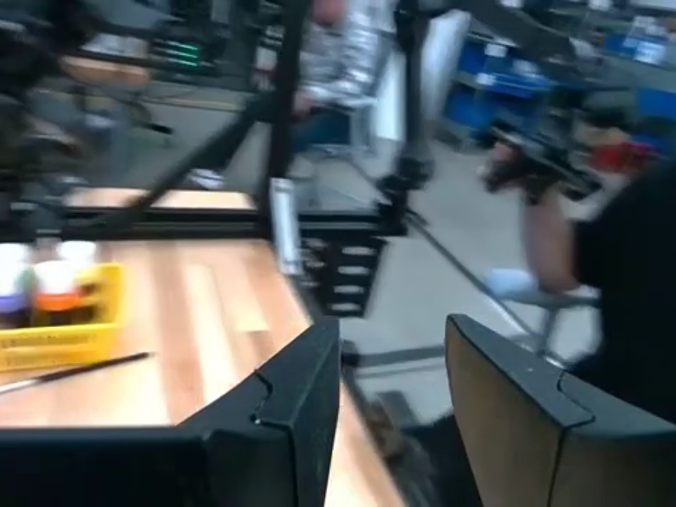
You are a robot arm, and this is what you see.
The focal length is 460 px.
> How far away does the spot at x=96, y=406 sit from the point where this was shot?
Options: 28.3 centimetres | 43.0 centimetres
43.0 centimetres
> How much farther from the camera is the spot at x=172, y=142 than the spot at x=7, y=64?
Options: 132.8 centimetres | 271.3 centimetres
271.3 centimetres
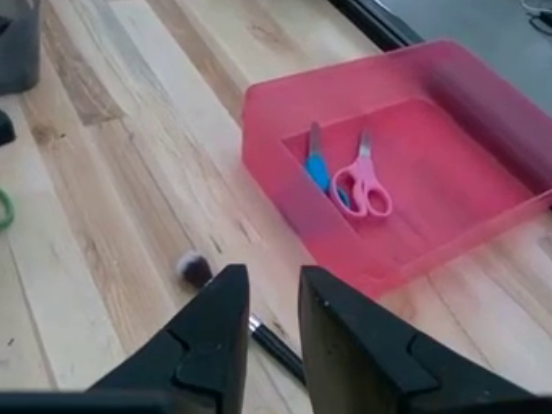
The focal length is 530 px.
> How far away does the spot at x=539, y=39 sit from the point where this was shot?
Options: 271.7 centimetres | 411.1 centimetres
271.7 centimetres
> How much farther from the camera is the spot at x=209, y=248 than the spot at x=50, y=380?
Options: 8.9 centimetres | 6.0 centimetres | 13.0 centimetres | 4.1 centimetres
8.9 centimetres
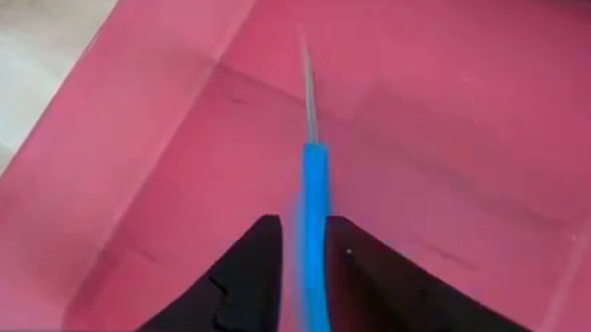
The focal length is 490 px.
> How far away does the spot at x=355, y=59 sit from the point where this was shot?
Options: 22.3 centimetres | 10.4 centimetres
22.3 centimetres
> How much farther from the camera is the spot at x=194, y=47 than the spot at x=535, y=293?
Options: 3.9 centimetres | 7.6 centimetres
3.9 centimetres
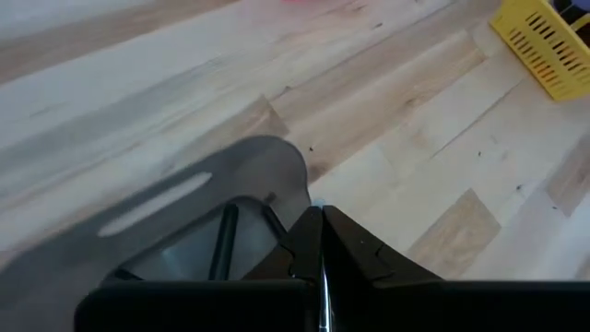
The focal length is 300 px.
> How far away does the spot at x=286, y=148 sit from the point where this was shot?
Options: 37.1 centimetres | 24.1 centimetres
24.1 centimetres
